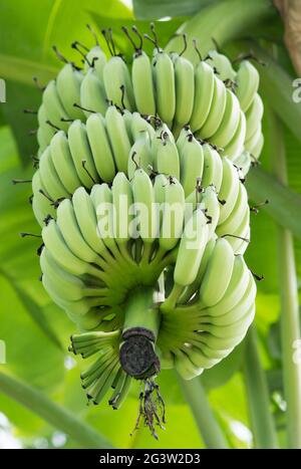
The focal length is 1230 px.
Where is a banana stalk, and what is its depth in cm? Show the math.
Position in the image: (139, 334)
Endpoints: (138, 378), (140, 287)
Apparent size = √((140 − 138)² + (378 − 287)²) = 91 px
True size ≈ 13.0 cm
Depth = focal length × true size ÷ apparent size = 1230 × 13.0 ÷ 91 = 175.7 cm
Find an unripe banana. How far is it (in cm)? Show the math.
Position in the image: (191, 249)
Endpoints: (182, 285), (201, 210)
Apparent size = √((201 − 182)² + (285 − 210)²) = 77 px
True size ≈ 11.3 cm
Depth = focal length × true size ÷ apparent size = 1230 × 11.3 ÷ 77 = 180.5 cm
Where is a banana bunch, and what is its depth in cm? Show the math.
Position in the image: (146, 211)
Endpoints: (153, 30), (153, 431)
Apparent size = 431 − 30 = 401 px
True size ≈ 61.8 cm
Depth = focal length × true size ÷ apparent size = 1230 × 61.8 ÷ 401 = 189.6 cm
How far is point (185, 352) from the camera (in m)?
1.918
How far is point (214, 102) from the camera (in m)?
2.097
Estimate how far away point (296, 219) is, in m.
2.482
